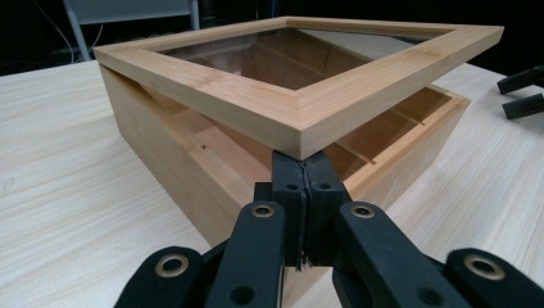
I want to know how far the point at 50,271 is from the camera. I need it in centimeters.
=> 17.4
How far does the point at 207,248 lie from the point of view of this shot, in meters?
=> 0.194
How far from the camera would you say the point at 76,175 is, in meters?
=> 0.237
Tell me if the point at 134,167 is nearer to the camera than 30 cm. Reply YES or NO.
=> YES.
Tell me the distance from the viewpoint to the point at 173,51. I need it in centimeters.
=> 25.4
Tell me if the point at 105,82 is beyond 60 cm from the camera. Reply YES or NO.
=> NO.
